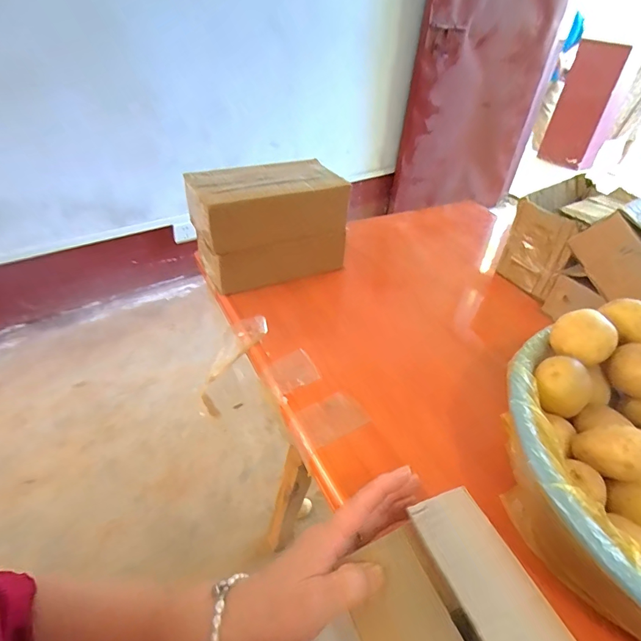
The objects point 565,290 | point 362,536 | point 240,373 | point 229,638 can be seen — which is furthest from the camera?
point 240,373

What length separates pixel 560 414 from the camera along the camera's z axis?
1.217ft

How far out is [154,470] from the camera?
1.138 m

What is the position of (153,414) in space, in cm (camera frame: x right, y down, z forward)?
(-50.9, 28.6, 127.2)

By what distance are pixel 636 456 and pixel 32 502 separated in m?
1.284

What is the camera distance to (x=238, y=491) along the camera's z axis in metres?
1.099

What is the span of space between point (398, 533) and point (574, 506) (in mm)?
117

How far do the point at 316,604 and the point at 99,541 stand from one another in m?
0.973

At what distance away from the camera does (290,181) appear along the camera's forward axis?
22.95 inches

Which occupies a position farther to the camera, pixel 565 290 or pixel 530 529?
pixel 565 290

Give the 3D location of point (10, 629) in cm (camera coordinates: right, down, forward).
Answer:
(-20.6, 20.5, 27.7)

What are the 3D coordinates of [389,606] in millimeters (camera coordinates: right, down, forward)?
(44, 180, 262)

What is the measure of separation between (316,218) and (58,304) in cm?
142.1

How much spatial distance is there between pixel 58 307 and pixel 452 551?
173.1cm

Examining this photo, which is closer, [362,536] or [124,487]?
[362,536]

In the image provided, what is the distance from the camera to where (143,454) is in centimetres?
117.0

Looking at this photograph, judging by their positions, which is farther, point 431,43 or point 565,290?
point 431,43

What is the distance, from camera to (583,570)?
1.041 ft

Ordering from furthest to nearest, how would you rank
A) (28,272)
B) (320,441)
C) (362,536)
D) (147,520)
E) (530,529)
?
(28,272)
(147,520)
(320,441)
(530,529)
(362,536)

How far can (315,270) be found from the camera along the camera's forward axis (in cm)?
64.8

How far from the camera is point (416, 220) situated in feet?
2.673

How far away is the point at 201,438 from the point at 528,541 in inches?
40.18

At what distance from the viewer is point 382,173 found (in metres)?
2.084
